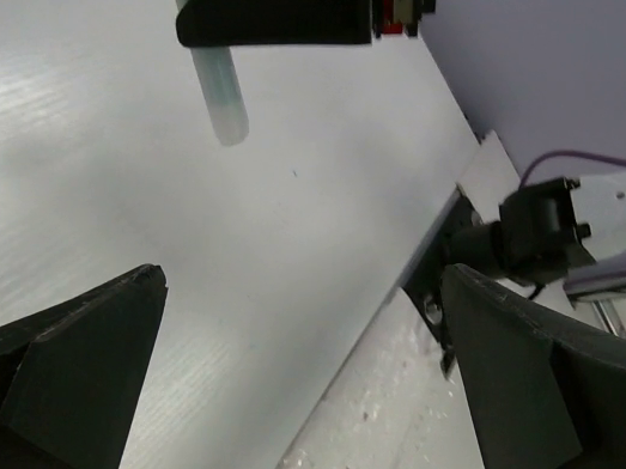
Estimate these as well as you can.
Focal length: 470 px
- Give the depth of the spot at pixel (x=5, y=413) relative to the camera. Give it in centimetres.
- The spot at pixel (x=5, y=413) has a depth from the camera of 7.9 cm.
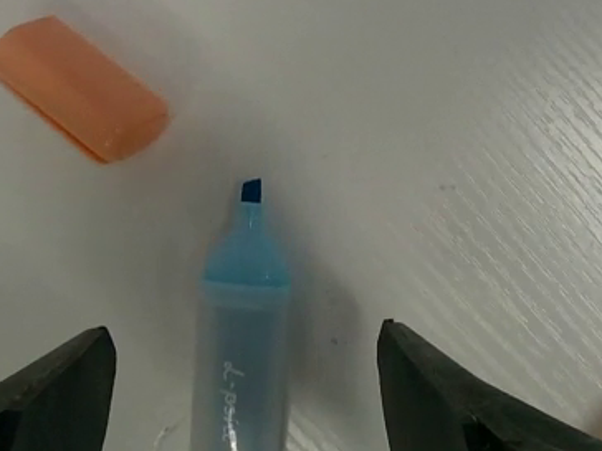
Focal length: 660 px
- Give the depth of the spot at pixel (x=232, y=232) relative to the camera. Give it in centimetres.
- The spot at pixel (x=232, y=232) has a depth from the camera of 16.5 cm.
